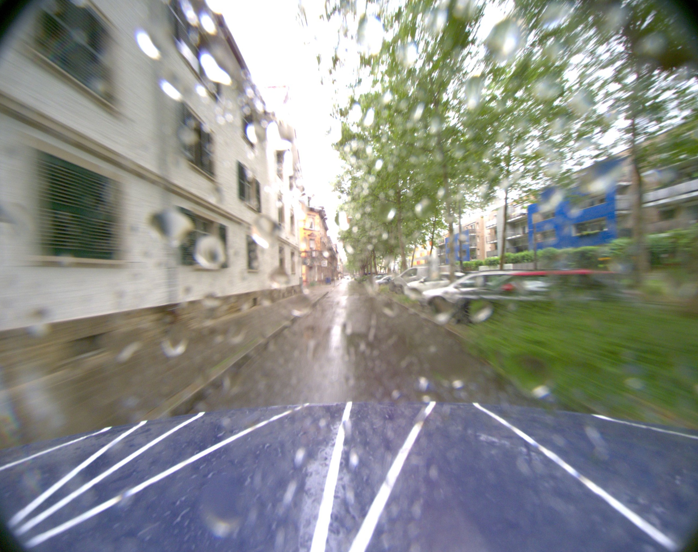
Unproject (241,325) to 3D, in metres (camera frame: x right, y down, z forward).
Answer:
(-3.46, 1.58, 7.87)

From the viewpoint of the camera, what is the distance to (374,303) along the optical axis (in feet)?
40.3

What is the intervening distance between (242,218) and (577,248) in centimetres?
3049

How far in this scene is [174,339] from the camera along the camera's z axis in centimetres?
598

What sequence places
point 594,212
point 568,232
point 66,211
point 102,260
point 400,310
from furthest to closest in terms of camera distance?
point 568,232
point 594,212
point 400,310
point 102,260
point 66,211

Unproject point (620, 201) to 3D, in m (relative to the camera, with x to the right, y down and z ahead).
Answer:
(26.16, -7.17, 23.84)

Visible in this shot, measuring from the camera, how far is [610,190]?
24181mm

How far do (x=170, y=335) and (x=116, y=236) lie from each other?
7.87 feet

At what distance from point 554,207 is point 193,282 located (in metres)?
41.6

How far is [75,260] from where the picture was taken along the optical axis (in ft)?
13.1

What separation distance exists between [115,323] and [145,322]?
71cm

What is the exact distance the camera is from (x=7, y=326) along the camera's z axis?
3.23 metres

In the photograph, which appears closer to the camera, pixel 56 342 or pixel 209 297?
pixel 56 342

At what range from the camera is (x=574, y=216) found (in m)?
28.2

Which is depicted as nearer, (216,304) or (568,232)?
(216,304)

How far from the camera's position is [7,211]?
3291mm

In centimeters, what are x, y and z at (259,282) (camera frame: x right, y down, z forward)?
(-448, 31, 1221)

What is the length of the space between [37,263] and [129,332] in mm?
1888

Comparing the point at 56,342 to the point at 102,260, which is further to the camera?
the point at 102,260

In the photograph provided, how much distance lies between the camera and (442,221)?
39947mm

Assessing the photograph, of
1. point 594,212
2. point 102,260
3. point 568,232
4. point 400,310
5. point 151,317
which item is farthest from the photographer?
point 568,232

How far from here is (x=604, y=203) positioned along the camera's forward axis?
81.4ft

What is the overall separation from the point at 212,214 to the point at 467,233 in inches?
2157
